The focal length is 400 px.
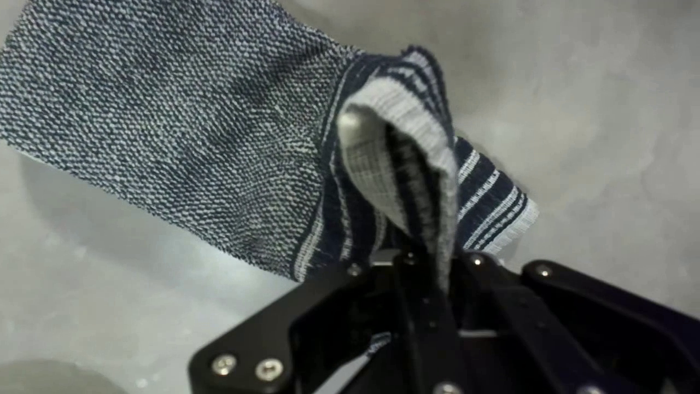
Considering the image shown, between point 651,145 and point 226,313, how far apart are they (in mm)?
373

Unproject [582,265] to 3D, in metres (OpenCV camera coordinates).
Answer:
(0.202, 0.058, 0.350)

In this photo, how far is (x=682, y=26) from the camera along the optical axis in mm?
318

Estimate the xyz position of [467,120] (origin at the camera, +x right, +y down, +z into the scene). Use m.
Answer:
(0.089, -0.060, 0.306)

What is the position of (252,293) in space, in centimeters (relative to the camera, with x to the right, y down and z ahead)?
(-7.6, 7.3, 30.8)

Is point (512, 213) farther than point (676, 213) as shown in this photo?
No

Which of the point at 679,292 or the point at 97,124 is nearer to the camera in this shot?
the point at 97,124

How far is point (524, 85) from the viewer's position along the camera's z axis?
1.010 ft

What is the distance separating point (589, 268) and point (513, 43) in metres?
0.204

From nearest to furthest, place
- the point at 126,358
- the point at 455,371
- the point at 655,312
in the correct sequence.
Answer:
the point at 455,371 → the point at 655,312 → the point at 126,358

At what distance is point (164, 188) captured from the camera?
202 millimetres

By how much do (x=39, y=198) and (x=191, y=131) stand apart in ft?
0.503

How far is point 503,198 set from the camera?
28.8cm

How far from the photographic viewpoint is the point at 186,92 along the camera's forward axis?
197 mm

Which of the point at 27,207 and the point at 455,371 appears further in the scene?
the point at 27,207

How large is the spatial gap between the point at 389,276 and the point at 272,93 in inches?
4.80

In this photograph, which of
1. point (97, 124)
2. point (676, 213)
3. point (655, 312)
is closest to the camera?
point (655, 312)

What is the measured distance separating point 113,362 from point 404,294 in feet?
0.967

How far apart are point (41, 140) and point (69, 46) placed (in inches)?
1.79

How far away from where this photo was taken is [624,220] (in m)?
0.347

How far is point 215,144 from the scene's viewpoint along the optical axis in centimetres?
20.3

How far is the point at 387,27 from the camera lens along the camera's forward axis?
28.2 cm

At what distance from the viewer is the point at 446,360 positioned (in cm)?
7.7
